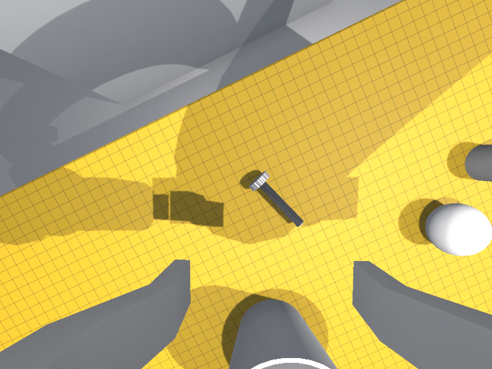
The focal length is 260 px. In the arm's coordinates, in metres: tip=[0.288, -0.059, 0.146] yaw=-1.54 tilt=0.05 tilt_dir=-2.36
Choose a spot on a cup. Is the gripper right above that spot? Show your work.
Cup: pixel (277, 340)
Where the gripper would land: (256, 221)
Error right in the image: about 0.010 m
Error up in the image: about -0.064 m
Image right, in the arm's axes = (cos(yaw), sin(yaw)) = (cos(-1.54), sin(-1.54)) = (0.031, -1.000)
Image up, in the arm's axes = (-sin(yaw), cos(yaw)) = (1.000, 0.031)
Move = error right * image right + error up * image up = 0.010 * (0.031, -1.000) + (-0.064) * (1.000, 0.031) = (-0.064, -0.012) m
Target = tip + move = (0.288, -0.059) + (-0.064, -0.012) = (0.224, -0.071) m
Distance to move = sqrt((-0.064)^2 + (-0.012)^2) = 0.065 m
Lined up (within 0.02 m)? 0.065 >= 0.02, so no
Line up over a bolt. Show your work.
Bolt: pixel (275, 197)
Where the gripper would land: (256, 221)
Error right in the image: about 0.015 m
Error up in the image: about 0.023 m
Image right, in the arm's axes = (cos(yaw), sin(yaw)) = (cos(-1.54), sin(-1.54)) = (0.031, -1.000)
Image up, in the arm's axes = (-sin(yaw), cos(yaw)) = (1.000, 0.031)
Move = error right * image right + error up * image up = 0.015 * (0.031, -1.000) + 0.023 * (1.000, 0.031) = (0.023, -0.014) m
Target = tip + move = (0.288, -0.059) + (0.023, -0.014) = (0.311, -0.073) m
Distance to move = sqrt(0.023^2 + (-0.014)^2) = 0.027 m
Lined up already (within 0.02 m)? 0.027 >= 0.02, so no
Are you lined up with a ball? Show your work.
Ball: pixel (458, 229)
Where the gripper would land: (256, 221)
Error right in the image: about 0.152 m
Error up in the image: about 0.002 m
Image right, in the arm's axes = (cos(yaw), sin(yaw)) = (cos(-1.54), sin(-1.54)) = (0.031, -1.000)
Image up, in the arm's axes = (-sin(yaw), cos(yaw)) = (1.000, 0.031)
Move = error right * image right + error up * image up = 0.152 * (0.031, -1.000) + 0.002 * (1.000, 0.031) = (0.007, -0.152) m
Target = tip + move = (0.288, -0.059) + (0.007, -0.152) = (0.295, -0.211) m
Distance to move = sqrt(0.007^2 + (-0.152)^2) = 0.152 m
Lined up (within 0.02 m)? 0.152 >= 0.02, so no
